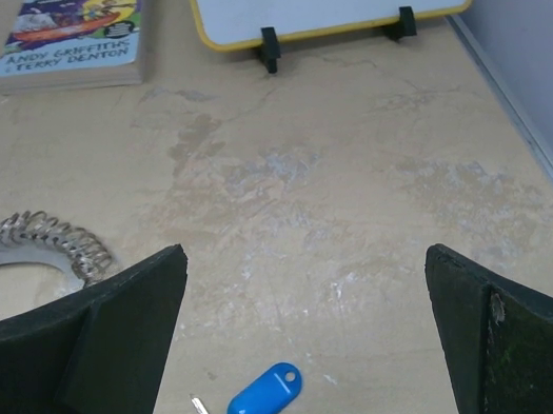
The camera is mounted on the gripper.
**Question:** Which way should the book slide to reach the nearer side edge of the photo, right or left?
**Answer:** left

**Question:** If the robot visits the book first and then the blue key near (256, 405), which way does it travel between them, right or left?
**Answer:** right

**Question:** If y grows downward from the top of the photo, does the blue key near (256, 405) have a smaller y than the book?
**Answer:** no

